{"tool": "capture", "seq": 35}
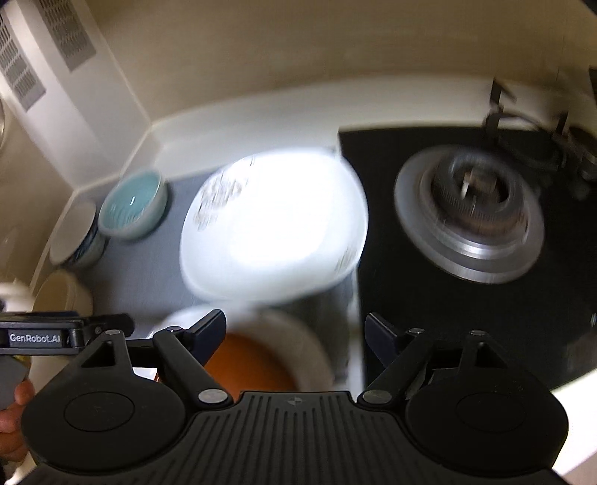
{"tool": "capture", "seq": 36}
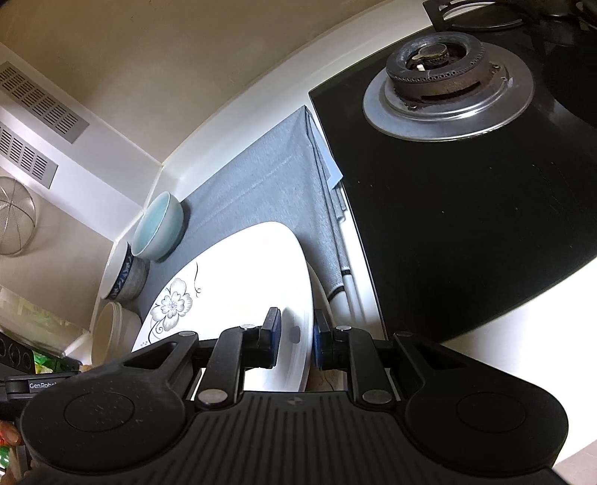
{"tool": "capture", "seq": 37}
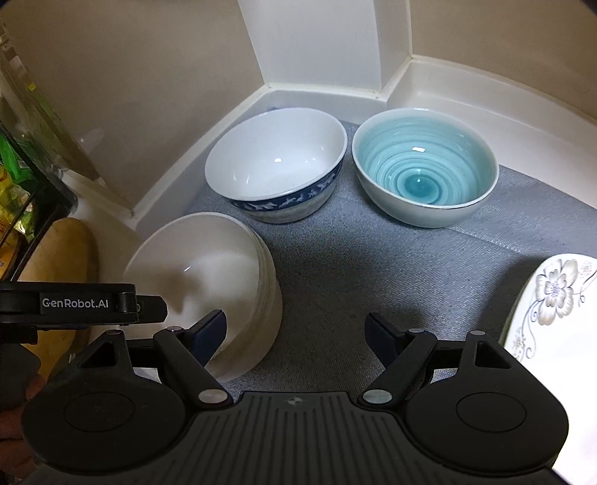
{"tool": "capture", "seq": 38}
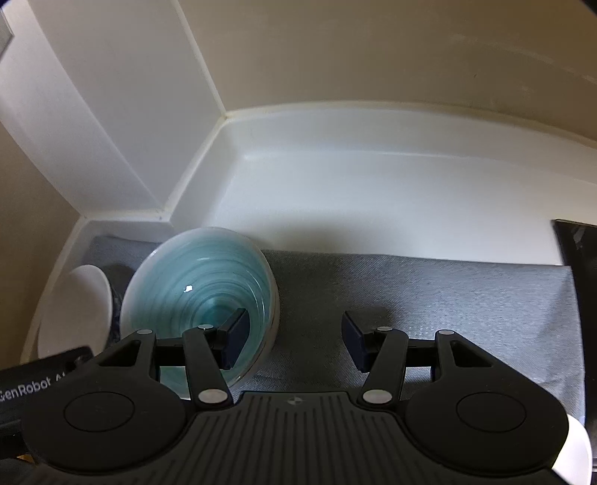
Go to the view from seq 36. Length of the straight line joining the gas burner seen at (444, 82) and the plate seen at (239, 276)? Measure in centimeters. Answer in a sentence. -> In the real scene, the gas burner seen at (444, 82) and the plate seen at (239, 276) are separated by 23.4cm, point to point.
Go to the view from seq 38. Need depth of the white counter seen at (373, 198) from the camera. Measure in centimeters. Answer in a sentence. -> In camera coordinates, the white counter seen at (373, 198) has a depth of 24.2cm.
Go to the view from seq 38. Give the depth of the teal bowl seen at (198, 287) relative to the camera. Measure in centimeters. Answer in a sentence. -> The teal bowl seen at (198, 287) is at a depth of 17.3cm.
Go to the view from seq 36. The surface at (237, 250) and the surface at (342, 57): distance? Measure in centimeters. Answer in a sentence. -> The distance separating the surface at (237, 250) and the surface at (342, 57) is roughly 40.8cm.
